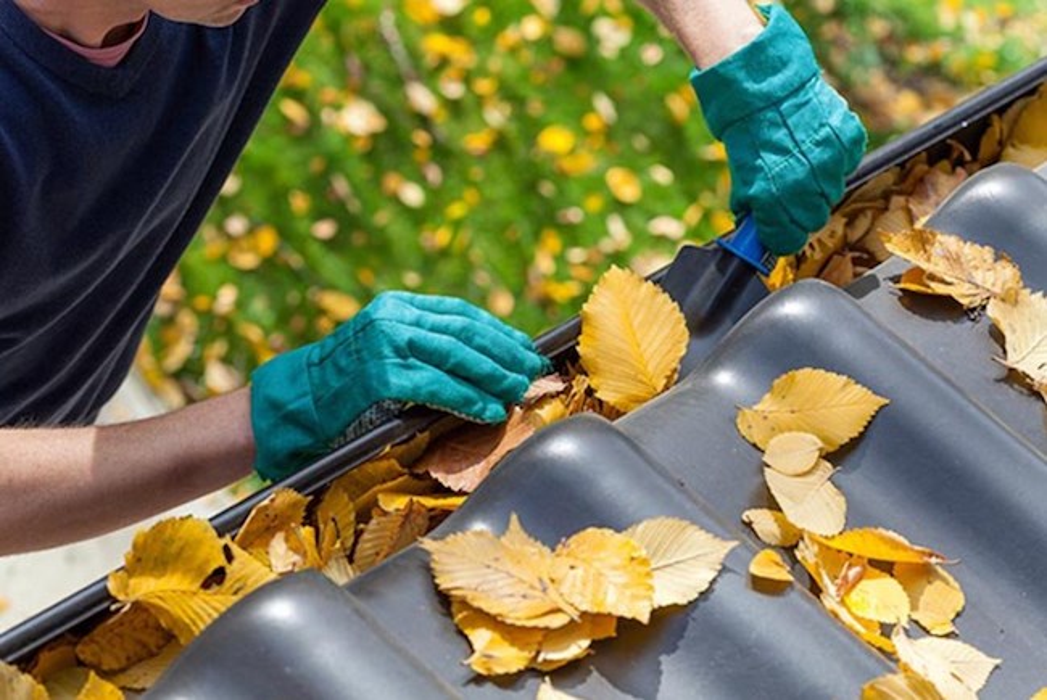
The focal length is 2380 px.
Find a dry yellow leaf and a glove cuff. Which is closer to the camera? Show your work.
Dry yellow leaf: pixel (186, 575), depth ≈ 156.1 cm
Glove cuff: pixel (284, 415), depth ≈ 175.8 cm
Depths: 156.1 < 175.8
Answer: dry yellow leaf
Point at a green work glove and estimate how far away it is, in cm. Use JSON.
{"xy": [387, 372], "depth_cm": 171.0}
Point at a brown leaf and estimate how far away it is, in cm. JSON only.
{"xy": [957, 267], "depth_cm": 173.2}
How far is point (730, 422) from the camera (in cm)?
163.8
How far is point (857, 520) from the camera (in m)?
1.602
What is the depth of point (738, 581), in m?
1.528
